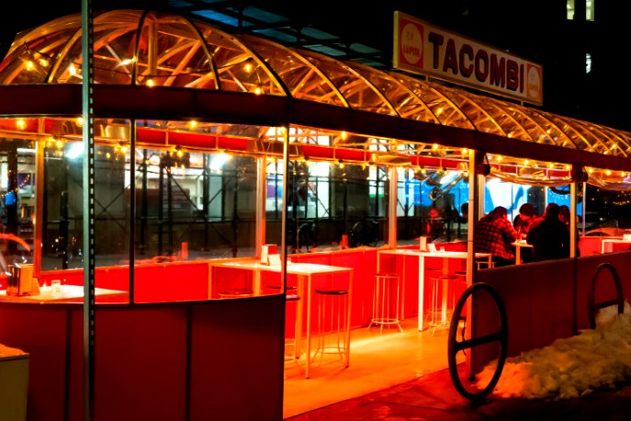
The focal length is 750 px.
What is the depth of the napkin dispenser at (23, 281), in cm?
676.2
